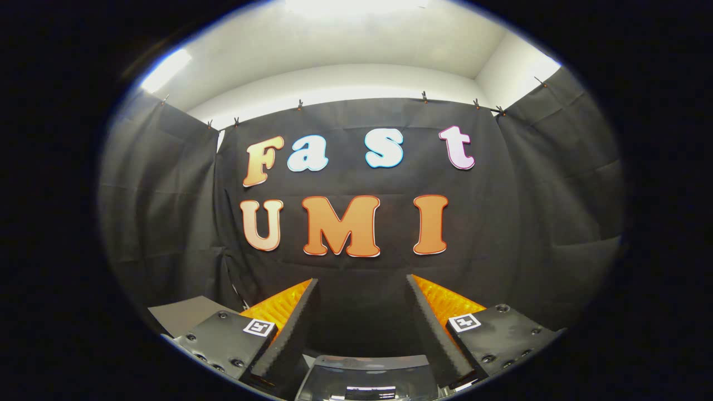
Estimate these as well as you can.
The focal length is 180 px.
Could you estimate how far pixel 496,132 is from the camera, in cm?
82.1 cm
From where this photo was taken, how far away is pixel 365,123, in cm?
91.1 cm
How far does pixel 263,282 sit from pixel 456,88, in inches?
96.0 in
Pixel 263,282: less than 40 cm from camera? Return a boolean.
false
